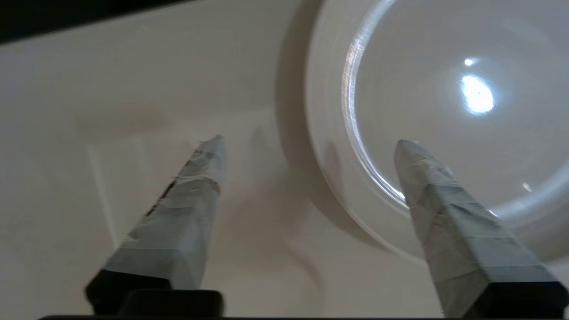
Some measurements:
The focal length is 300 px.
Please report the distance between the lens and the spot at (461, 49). Roughly 6.6 inches
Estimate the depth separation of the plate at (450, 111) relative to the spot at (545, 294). Roughly 4.4 inches
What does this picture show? It shows a gripper's two taped fingers above a pale surface with a glossy white plate on the right.
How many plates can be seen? There is one plate.
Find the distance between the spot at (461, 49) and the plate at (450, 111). Roughly 1.4 inches
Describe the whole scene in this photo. Two gripper fingers wrapped in grey tape reach in from the bottom of the view over a pale, smooth surface. A round white plate with a shiny rim lies on the right, partly cut off by the edge of the photo, with a bright reflection on it. The top left corner is dark.
